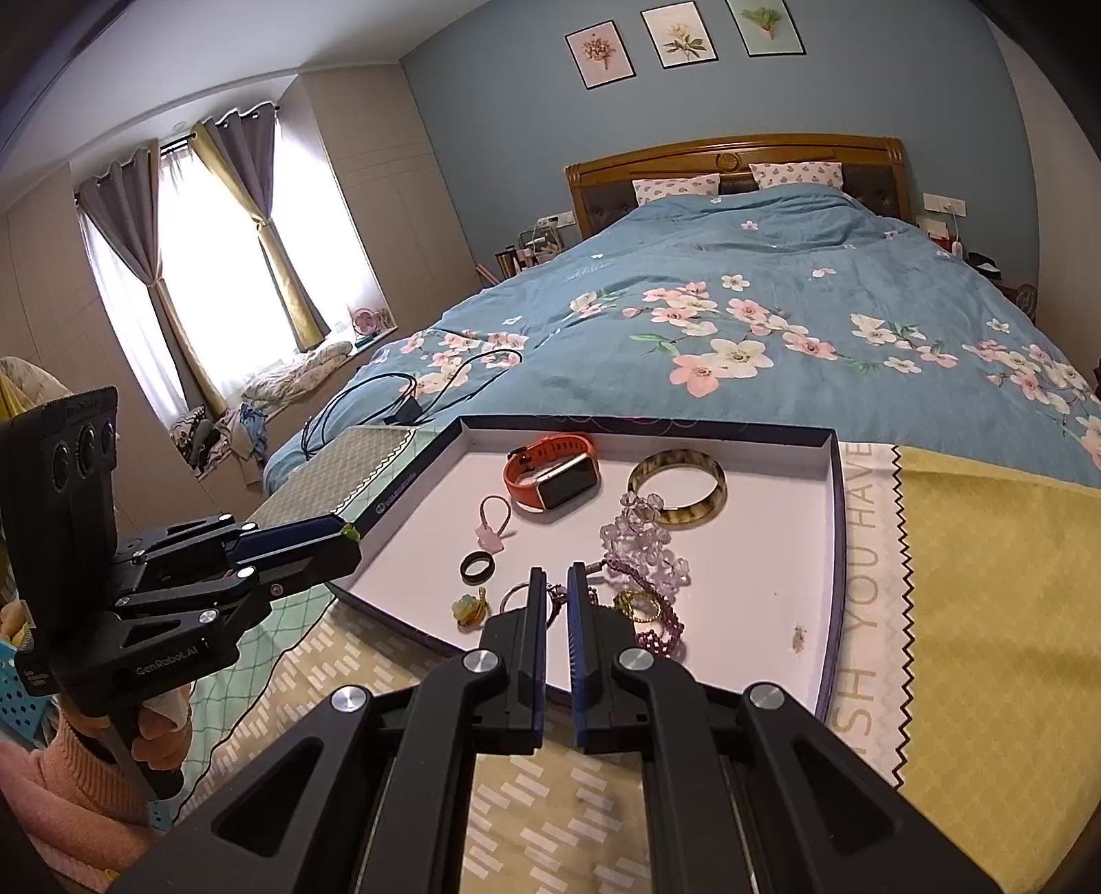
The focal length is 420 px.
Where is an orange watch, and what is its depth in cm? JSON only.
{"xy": [571, 467], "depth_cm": 27.3}
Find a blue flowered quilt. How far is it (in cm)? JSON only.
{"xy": [793, 305], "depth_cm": 65.9}
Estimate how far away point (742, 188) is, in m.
1.493
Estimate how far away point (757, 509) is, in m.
0.229
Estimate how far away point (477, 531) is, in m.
0.274
